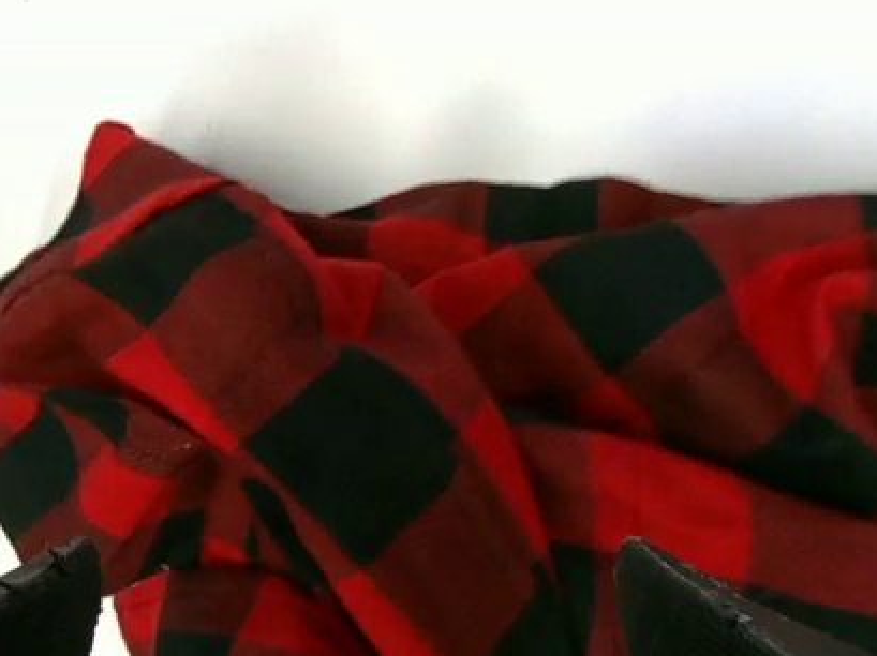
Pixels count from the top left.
How much more must the gripper move forward for its fingers to be level with the plaid cloth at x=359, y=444, in inches? Just the number.
=> 1.5
